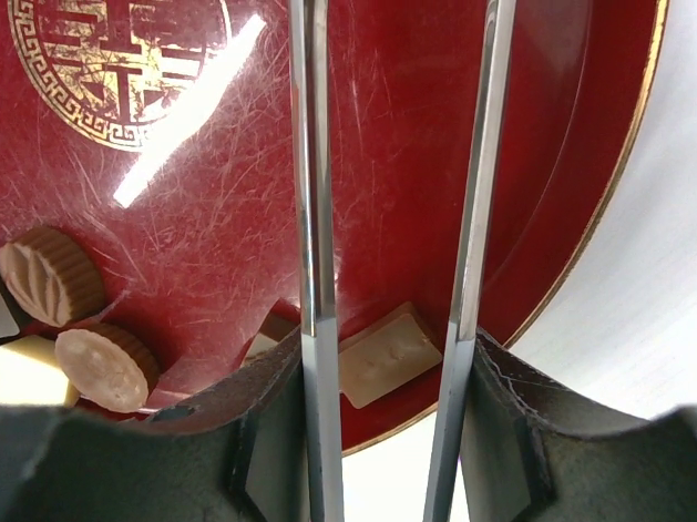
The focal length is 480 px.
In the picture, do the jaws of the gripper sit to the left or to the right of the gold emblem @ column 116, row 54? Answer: Right
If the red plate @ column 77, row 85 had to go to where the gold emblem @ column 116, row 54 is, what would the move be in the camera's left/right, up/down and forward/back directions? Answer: 15 mm to the right, 8 mm up, 4 mm back
